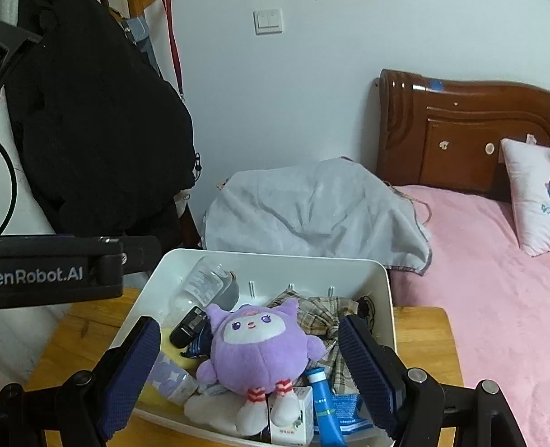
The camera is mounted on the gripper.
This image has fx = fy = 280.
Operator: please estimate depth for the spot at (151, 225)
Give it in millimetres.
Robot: 596
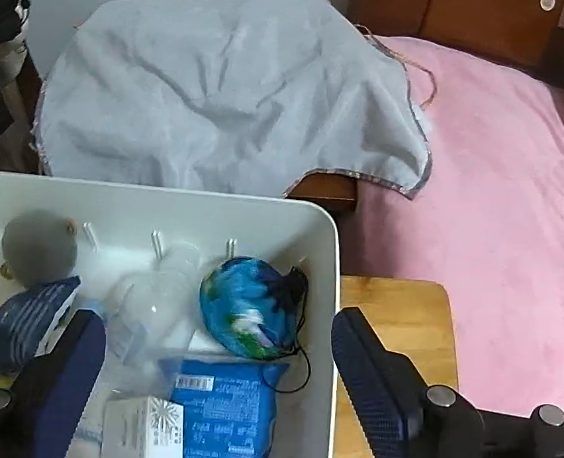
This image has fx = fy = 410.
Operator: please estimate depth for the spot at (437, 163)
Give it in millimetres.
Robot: 569
